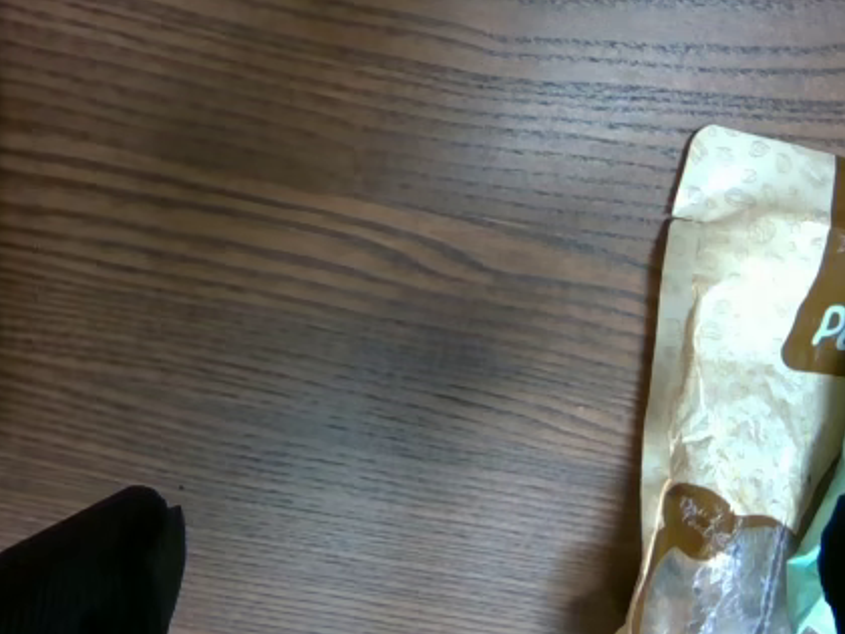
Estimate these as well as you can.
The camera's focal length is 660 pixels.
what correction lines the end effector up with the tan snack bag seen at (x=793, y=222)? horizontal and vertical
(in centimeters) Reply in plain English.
The offset is 8.9 centimetres right and 0.9 centimetres up.

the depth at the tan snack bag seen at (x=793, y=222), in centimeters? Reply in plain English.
About 18.7 centimetres.

